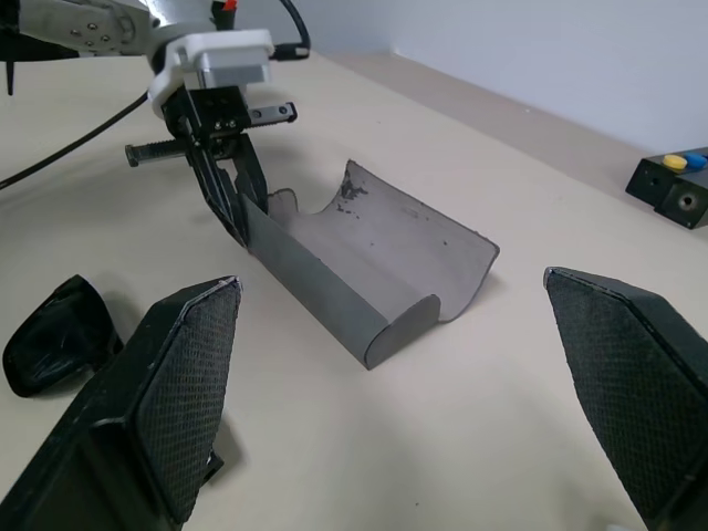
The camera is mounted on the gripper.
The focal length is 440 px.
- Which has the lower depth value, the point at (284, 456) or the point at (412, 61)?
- The point at (284, 456).
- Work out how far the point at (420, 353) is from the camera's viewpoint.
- Approximately 24.9 cm.
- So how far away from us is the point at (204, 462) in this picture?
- Approximately 7.5 cm.
